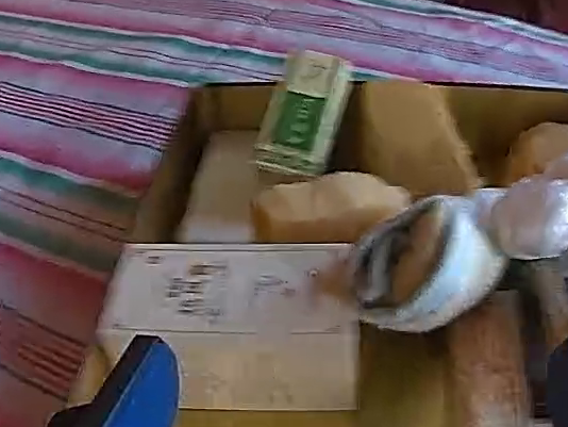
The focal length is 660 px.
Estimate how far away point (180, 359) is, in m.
0.238
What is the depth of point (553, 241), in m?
0.263
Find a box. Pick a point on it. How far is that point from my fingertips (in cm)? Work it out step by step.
Where the fingertips would meet: pixel (360, 339), depth ≈ 13.1 cm
Box: pixel (254, 329), depth ≈ 23.3 cm
Forward = object depth − fingertip depth = 23.3 − 13.1 = 10.2 cm
Right of the fingertips ≈ -3.9 cm
Down from the fingertips ≈ 2.4 cm
Distance = √(forward² + right² + down²) = √(10.2² + (-3.9)² + 2.4²) = 11.2 cm
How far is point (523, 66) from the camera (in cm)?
50.2
